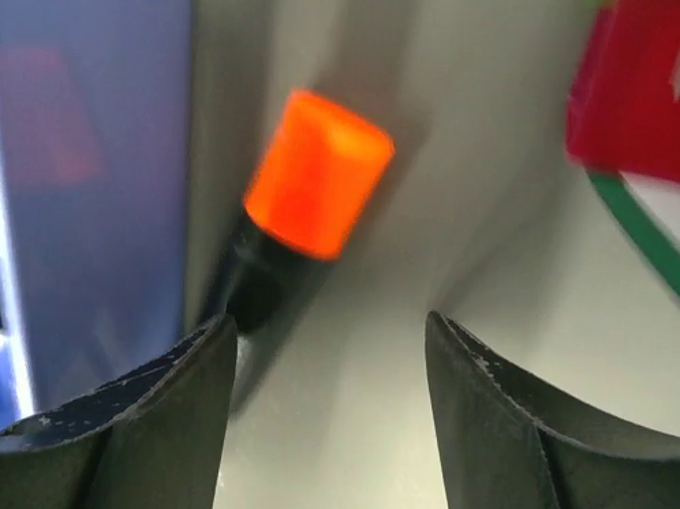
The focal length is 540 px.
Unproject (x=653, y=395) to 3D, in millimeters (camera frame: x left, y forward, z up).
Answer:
(-88, 149, -40)

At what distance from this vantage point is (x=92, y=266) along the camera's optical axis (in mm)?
116

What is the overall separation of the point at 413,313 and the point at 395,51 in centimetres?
7.1

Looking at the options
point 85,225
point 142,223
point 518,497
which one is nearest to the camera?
point 518,497

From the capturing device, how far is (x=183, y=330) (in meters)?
0.175

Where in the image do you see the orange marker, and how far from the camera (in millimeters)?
(314, 195), 128 millimeters

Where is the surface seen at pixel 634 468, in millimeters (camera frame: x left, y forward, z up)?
(-25, 46, -18)

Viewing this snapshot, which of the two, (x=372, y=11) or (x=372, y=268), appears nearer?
(x=372, y=11)

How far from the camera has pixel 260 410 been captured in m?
0.184

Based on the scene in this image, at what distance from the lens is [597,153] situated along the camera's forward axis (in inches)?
4.20

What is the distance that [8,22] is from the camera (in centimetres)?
7.9

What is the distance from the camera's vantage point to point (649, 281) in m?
0.135

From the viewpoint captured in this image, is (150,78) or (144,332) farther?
(144,332)

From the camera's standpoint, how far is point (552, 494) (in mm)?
63

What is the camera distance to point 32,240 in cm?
9.5

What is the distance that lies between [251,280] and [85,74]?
0.065 meters

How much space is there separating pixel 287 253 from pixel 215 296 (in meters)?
0.030

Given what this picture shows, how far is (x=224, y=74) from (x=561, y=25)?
8.0 cm
